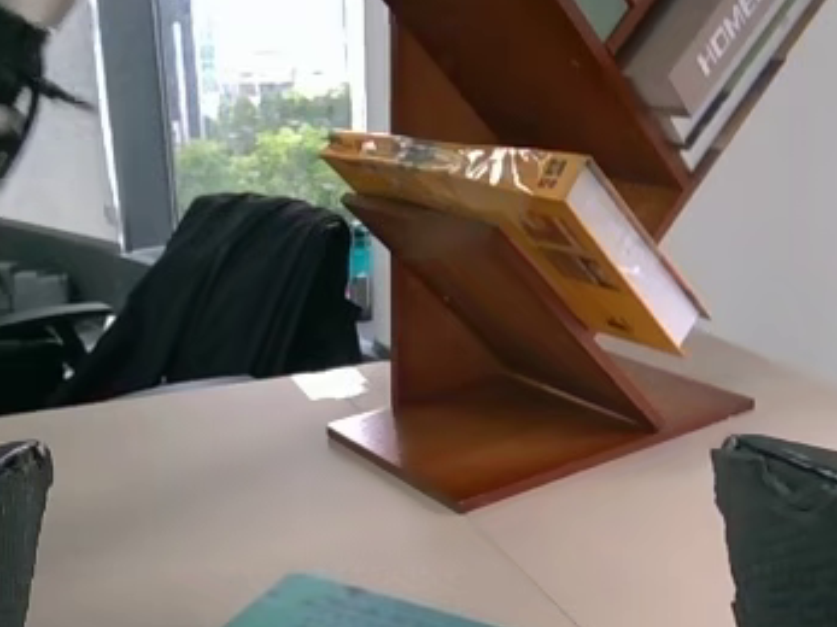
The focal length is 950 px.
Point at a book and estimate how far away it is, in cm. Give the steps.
Location: (512, 227)
Endpoints: (402, 136), (697, 304)
Size in pixels = √((697 − 402)² + (304 − 136)²) = 339 px
Actual size ≈ 19.9 cm
Depth = focal length × actual size ÷ size in pixels = 950 × 19.9 ÷ 339 = 55.8 cm
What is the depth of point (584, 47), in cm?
53.2
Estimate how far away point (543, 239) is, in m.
0.534
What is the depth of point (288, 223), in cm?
120.6
